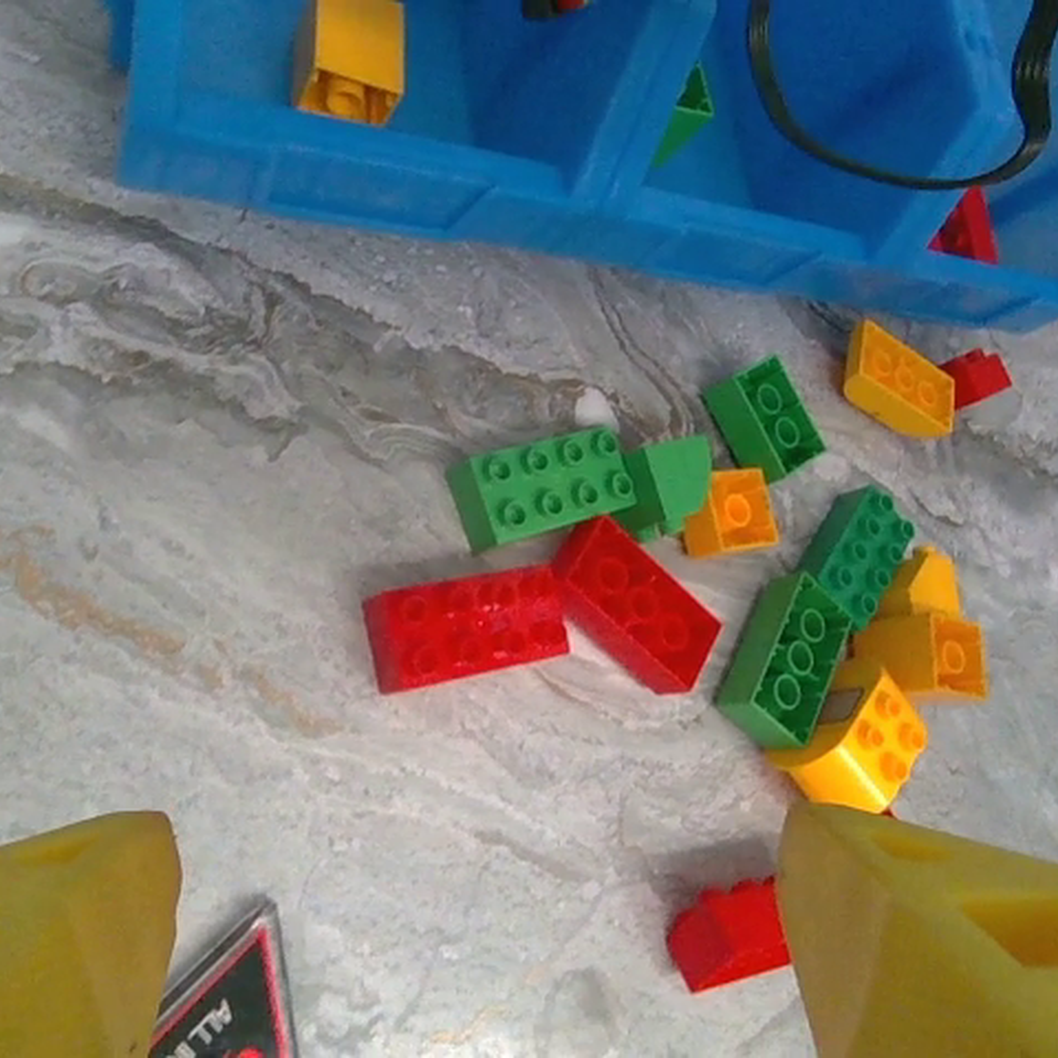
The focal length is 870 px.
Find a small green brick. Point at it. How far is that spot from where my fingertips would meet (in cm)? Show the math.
Where the fingertips would meet: pixel (474, 855), depth ≈ 9.3 cm
Small green brick: pixel (768, 428), depth ≈ 36.4 cm
Ahead = object depth - fingertip depth = 36.4 - 9.3 = 27.1 cm
Right of the fingertips ≈ 12.8 cm
Down from the fingertips ≈ -7.8 cm
Distance = sqrt(ahead^2 + right^2 + down^2) = sqrt(27.1^2 + 12.8^2 + (-7.8)^2) = 31.0 cm
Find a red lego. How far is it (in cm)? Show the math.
Position in the image: (624, 600)
Edges: (564, 543), (700, 672)
Apparent size = sqrt((700 - 564)^2 + (672 - 543)^2) = 187 px
Actual size ≈ 6.8 cm
Distance from the camera = focal length * actual size / apparent size = 870 * 6.8 / 187 = 31.6 cm
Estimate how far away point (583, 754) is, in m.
0.308
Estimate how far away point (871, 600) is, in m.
0.363
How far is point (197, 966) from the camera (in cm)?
23.5
